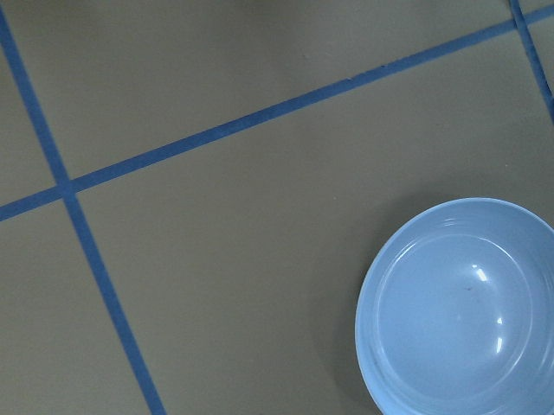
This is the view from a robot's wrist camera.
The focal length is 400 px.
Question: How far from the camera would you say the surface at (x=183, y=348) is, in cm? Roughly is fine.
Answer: 25

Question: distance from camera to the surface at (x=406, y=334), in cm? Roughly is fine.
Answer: 27

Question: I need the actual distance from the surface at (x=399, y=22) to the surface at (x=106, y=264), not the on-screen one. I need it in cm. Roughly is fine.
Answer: 26

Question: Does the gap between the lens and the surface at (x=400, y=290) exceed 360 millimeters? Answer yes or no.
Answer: no

